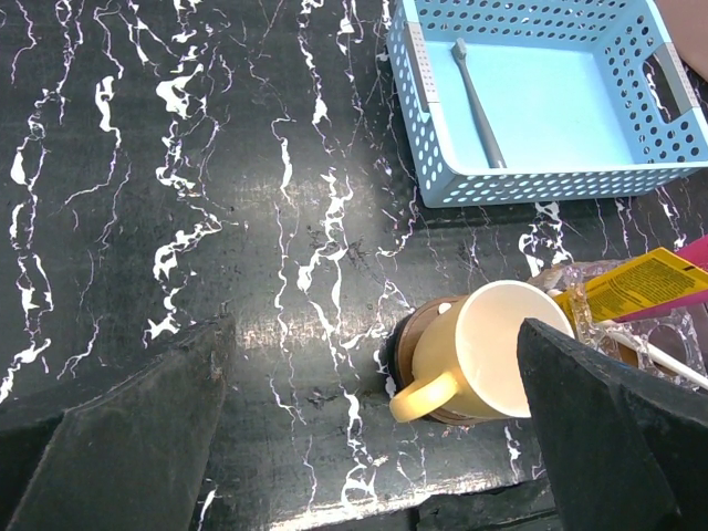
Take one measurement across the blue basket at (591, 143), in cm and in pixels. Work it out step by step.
Real size ~ 29.3 cm
Edges: (402, 104), (692, 91)
Size in the image = sqrt((692 - 402)**2 + (104 - 91)**2) = 290 px
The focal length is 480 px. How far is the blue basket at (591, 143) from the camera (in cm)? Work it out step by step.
Depth = focal length * real size / size in the image = 480 * 29.3 / 290 = 48.5 cm
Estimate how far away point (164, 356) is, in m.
0.104
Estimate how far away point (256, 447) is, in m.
0.340
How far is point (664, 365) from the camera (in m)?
0.336
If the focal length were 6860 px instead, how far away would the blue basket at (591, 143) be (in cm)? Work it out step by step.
Depth = focal length * real size / size in the image = 6860 * 29.3 / 290 = 693.1 cm
